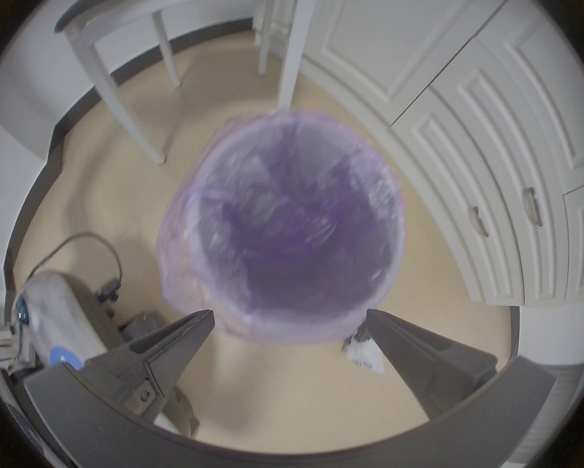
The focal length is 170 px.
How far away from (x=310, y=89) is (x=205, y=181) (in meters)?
0.63

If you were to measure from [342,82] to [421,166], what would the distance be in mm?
383

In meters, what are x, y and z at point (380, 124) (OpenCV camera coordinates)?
(0.293, -0.356, 0.446)

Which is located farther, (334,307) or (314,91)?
(314,91)

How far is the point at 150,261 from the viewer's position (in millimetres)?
319

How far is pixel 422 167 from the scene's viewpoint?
0.42 meters

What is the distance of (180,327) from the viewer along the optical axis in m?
0.06

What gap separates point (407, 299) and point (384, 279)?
0.40 m

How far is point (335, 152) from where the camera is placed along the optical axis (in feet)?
0.61

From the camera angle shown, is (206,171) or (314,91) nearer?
(206,171)

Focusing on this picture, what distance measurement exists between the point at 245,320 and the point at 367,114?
25.53 inches

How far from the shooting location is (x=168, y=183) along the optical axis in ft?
1.17

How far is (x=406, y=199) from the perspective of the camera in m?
0.48

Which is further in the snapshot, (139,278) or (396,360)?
(139,278)

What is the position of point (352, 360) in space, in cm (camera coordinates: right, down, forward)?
(14.7, 30.4, 33.1)

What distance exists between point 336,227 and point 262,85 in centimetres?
58.3

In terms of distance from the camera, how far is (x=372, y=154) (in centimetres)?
17.6

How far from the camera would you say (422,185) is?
0.46m

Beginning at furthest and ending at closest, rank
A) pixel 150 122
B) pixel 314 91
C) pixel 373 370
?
1. pixel 314 91
2. pixel 150 122
3. pixel 373 370

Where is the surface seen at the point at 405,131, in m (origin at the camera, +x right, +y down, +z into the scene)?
(0.343, -0.304, 0.393)

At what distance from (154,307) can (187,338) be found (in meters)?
0.39

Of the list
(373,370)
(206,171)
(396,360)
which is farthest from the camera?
(373,370)

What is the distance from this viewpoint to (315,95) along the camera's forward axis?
0.49 m
